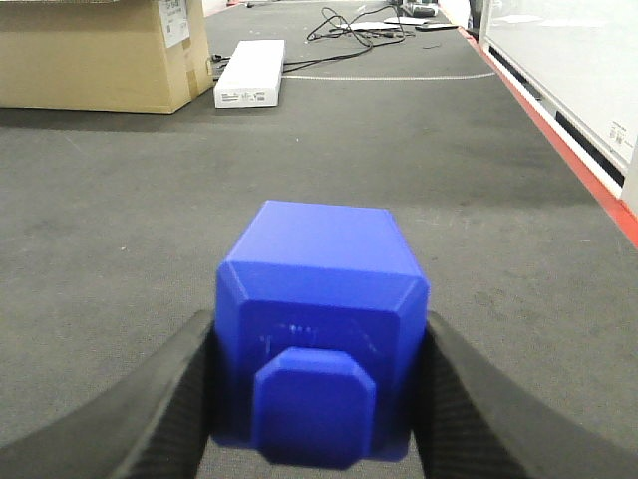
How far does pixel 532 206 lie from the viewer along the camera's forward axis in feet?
2.22

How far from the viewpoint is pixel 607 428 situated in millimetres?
370

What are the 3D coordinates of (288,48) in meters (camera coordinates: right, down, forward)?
(-0.111, -0.612, 1.734)

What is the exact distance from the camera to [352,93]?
1202 mm

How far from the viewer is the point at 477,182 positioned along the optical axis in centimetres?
74.7

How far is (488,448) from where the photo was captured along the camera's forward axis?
0.07 m

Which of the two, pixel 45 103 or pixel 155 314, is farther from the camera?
pixel 45 103

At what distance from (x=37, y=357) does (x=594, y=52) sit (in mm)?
901

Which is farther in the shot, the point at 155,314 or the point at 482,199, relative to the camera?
the point at 482,199

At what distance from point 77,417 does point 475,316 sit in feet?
1.48

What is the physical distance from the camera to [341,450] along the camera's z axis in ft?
0.33

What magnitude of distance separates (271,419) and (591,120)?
2.913 feet

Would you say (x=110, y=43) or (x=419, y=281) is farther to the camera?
(x=110, y=43)

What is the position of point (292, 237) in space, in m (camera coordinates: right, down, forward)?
(-0.007, 0.004, 0.128)

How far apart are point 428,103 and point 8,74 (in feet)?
3.06

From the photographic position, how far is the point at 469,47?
5.409 feet

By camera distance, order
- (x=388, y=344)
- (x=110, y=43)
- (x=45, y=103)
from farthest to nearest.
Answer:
(x=45, y=103)
(x=110, y=43)
(x=388, y=344)

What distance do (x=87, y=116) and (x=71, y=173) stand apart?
0.32m

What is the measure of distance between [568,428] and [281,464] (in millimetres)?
60

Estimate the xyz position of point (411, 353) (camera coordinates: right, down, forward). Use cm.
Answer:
(1.9, 2.8, 10.5)

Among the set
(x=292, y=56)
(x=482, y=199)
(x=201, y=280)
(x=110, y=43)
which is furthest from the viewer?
(x=292, y=56)

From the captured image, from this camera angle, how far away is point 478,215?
2.159 feet

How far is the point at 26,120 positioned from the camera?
1.07 m
